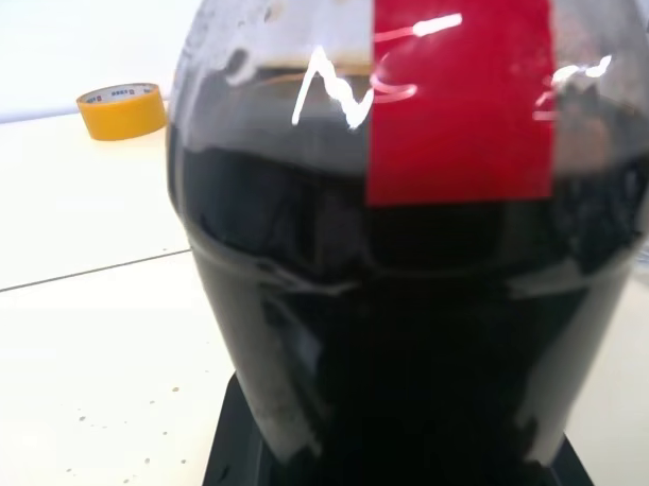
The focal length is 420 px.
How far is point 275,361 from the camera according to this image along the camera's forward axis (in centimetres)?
10.0

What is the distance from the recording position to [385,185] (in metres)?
0.113

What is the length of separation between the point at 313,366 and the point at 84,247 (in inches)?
9.39

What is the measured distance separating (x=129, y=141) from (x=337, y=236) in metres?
0.404

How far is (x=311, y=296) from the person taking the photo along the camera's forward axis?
0.102 m

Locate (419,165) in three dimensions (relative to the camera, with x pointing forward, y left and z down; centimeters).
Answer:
(11.8, -2.7, -2.2)

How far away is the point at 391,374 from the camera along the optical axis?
0.089 meters

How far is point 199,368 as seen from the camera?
18.6cm

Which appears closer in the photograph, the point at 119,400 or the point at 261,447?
the point at 261,447

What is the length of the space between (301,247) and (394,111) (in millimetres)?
55

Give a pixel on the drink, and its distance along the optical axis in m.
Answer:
(413, 344), 0.093 m

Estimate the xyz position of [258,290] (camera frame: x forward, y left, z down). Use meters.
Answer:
(0.112, 0.017, 0.013)

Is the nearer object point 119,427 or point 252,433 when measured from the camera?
point 252,433

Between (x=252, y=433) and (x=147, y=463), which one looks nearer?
(x=252, y=433)

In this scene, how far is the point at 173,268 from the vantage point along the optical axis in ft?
0.813

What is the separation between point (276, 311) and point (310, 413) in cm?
2.8

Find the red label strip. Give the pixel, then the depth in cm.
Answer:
[461, 99], 14.3 cm

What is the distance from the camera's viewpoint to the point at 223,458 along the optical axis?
0.215ft

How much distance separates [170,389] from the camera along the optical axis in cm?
17.8
